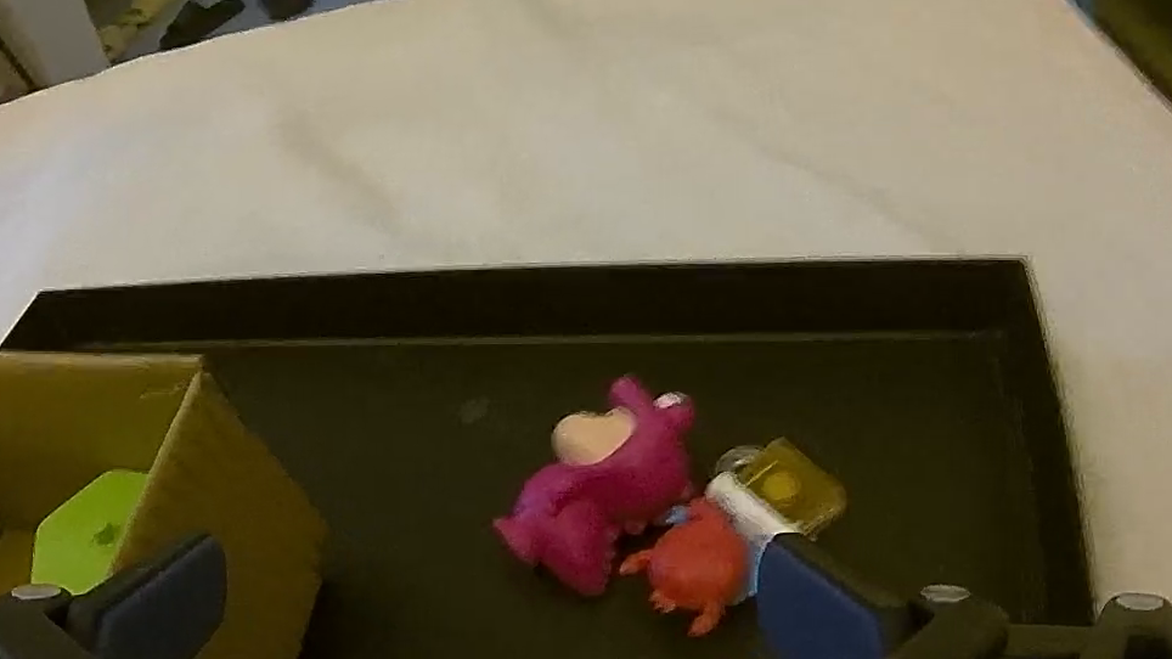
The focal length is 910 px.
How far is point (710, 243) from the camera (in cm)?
35.9
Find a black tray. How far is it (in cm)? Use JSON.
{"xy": [412, 395], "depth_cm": 32.1}
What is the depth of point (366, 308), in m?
0.337
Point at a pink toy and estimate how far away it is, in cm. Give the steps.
Position in the image: (621, 467)
Edges: (529, 563), (683, 396)
Apparent size = sqrt((683 - 529)^2 + (563 - 396)^2) = 227 px
Physical size ≈ 6.5 cm
Depth = focal length * physical size / apparent size = 910 * 6.5 / 227 = 26.1 cm
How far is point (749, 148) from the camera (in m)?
0.402
